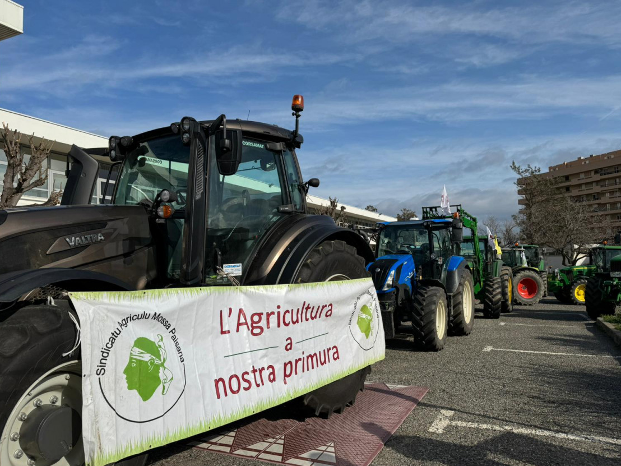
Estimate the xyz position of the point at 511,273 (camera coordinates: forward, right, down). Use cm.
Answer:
(1523, 608, 122)

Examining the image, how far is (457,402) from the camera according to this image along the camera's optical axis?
16.4 feet

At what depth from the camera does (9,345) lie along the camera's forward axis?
2317 mm

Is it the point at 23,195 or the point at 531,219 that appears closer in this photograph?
the point at 23,195

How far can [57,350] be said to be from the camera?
2.48 meters

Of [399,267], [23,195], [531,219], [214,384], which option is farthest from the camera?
[531,219]

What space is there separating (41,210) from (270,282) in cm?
170

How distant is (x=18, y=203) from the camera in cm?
1698

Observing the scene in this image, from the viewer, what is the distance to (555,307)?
56.4 ft

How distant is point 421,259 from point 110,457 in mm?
7652

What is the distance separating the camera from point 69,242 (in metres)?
3.15

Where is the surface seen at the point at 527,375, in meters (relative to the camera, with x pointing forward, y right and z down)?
(6.18, 2.67, 1.75)

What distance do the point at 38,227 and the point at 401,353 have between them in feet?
19.5

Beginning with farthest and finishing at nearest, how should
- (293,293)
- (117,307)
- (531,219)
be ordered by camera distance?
1. (531,219)
2. (293,293)
3. (117,307)

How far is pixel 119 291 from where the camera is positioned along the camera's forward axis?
9.03 feet

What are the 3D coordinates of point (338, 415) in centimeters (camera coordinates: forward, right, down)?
(463, 26, 167)

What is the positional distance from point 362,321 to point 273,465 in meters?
1.88

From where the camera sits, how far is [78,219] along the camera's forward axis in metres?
3.25

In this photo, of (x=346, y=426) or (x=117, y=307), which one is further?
(x=346, y=426)

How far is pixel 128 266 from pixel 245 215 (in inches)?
40.6

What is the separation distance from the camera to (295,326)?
4.03 metres

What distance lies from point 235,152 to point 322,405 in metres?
2.26

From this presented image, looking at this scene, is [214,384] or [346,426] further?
[346,426]
